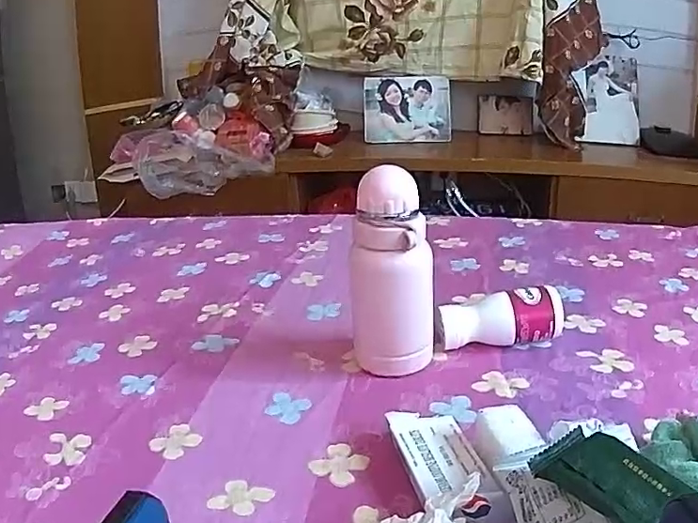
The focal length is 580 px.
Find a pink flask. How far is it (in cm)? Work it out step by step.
Location: (388, 257)
Edge pixels: (388, 164), (393, 375)
Size in the image = √((393 - 388)² + (375 - 164)²) = 211 px
Real size ≈ 17.0 cm
Distance = focal length × real size / size in the image = 580 × 17.0 / 211 = 46.7 cm
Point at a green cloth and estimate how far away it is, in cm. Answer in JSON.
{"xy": [680, 443], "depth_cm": 34.2}
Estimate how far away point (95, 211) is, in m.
1.889
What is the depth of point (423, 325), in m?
0.472
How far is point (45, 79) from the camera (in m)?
1.656
